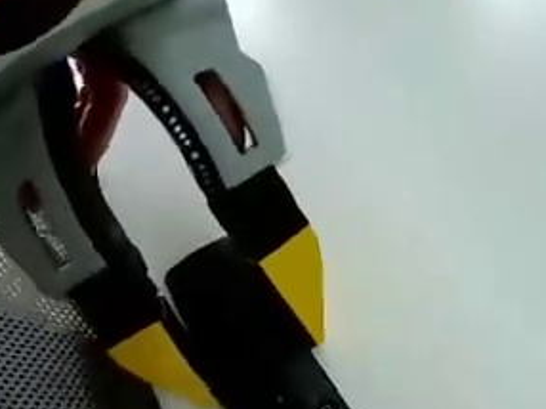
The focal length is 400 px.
Input: Identify whichever of point (512, 69) and point (254, 172) lies farther from the camera.
Output: point (512, 69)
Input: How far is point (512, 69) to point (254, 172)? Roughly is fine.
Output: 23 centimeters
Input: Distance from point (419, 75) to point (126, 352)? Roughly is fine.
Output: 24 centimeters
Input: Compute the norm of the vector from point (186, 245) to point (306, 224). Roughly is fine.
Output: 9 centimeters
Input: Can you tell me whether point (419, 75) or point (126, 352) is closer to the camera?
Output: point (126, 352)
